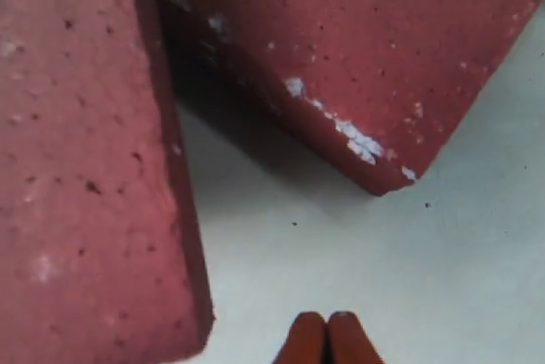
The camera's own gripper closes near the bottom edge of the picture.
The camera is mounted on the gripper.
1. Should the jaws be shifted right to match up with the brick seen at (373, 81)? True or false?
True
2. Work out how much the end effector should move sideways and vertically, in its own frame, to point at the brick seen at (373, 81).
It's 1.3 centimeters to the right and 5.9 centimeters up in the gripper's frame.
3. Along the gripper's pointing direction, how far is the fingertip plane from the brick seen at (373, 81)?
The brick seen at (373, 81) is 4.2 centimeters ahead.
